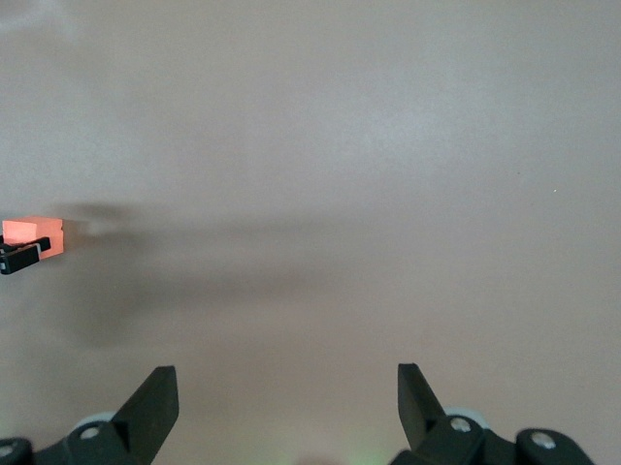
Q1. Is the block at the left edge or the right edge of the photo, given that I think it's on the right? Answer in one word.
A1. Left

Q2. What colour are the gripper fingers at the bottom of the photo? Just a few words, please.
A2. Black, with silvery screws

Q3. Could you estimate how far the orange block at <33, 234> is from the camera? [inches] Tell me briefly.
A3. Its depth is about 24.0 inches.

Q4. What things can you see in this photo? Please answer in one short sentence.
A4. A small block, parts of a second gripper holding it, and two gripper fingers over a plain surface.

